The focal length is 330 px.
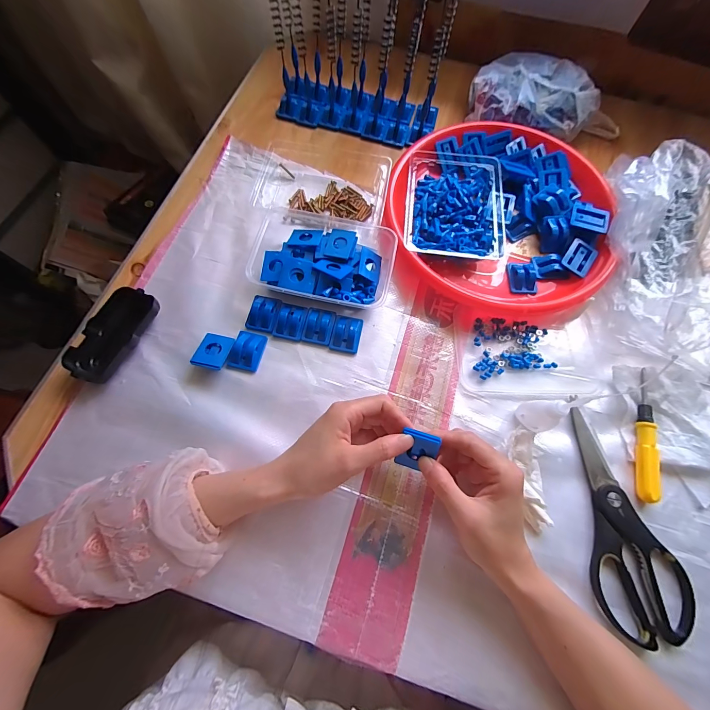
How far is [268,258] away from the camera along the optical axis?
0.398 meters

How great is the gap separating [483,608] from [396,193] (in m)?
0.468

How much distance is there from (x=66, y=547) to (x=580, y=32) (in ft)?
3.033

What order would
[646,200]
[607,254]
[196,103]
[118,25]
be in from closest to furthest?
[646,200] → [607,254] → [118,25] → [196,103]

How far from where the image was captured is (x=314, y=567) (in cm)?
31.1

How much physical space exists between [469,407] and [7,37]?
128.1 cm

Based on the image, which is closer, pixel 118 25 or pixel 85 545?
pixel 85 545

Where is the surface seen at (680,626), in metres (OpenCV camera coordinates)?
(0.304, 0.253, 0.303)

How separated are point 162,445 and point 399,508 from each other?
25.7 cm

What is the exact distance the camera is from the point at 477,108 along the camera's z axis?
0.479 metres

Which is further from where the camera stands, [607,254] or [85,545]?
[607,254]

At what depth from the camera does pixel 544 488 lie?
1.107 feet

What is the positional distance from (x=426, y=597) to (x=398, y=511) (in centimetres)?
7.7

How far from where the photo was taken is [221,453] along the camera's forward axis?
342 mm

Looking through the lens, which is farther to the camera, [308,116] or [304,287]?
[308,116]

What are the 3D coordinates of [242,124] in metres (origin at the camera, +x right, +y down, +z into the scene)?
(-0.175, -0.358, 0.507)

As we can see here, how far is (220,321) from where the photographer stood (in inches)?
15.38

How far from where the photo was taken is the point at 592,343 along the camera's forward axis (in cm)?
39.4

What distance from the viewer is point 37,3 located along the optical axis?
2.246 feet

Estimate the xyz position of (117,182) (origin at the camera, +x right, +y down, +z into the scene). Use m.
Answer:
(-0.699, -0.509, 0.959)

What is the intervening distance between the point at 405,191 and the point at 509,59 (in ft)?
0.960

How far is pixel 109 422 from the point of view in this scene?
1.146ft

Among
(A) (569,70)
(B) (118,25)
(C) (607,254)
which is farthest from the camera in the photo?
(B) (118,25)
